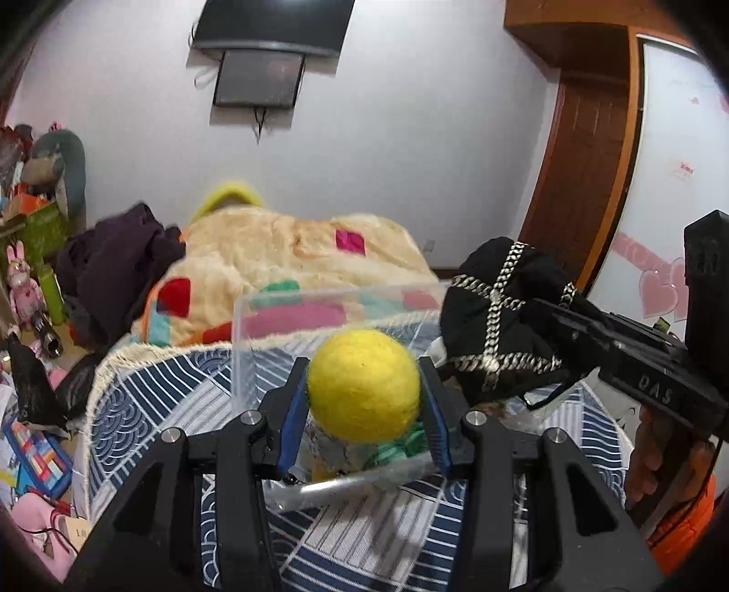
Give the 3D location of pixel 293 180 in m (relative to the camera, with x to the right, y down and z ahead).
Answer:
(-0.376, -0.605, 1.360)

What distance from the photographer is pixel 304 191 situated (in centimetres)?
141.7

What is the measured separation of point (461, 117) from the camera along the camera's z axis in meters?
1.466

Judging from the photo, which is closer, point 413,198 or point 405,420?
point 405,420

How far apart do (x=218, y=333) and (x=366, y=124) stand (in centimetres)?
138.4

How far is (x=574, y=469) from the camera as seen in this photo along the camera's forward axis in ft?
0.159

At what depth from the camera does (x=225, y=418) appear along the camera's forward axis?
0.643ft

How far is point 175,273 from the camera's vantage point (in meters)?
0.498

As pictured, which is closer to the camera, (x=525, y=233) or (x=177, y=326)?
(x=177, y=326)

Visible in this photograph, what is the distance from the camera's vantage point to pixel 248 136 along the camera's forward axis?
1137 mm

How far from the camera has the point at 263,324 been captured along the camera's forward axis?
0.773 feet

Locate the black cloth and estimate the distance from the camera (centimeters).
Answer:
(496, 313), 13.2 centimeters

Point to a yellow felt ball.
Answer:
(363, 385)

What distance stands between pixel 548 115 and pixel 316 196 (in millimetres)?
2037

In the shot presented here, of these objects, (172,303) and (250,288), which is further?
(250,288)

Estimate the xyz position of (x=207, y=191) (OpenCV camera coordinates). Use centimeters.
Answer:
(-81.0, -53.0, 120.3)

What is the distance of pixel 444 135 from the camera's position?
4.929 feet

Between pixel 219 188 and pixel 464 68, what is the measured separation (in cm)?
164.5

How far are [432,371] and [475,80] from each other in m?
2.009

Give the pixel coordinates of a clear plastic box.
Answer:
(255, 328)
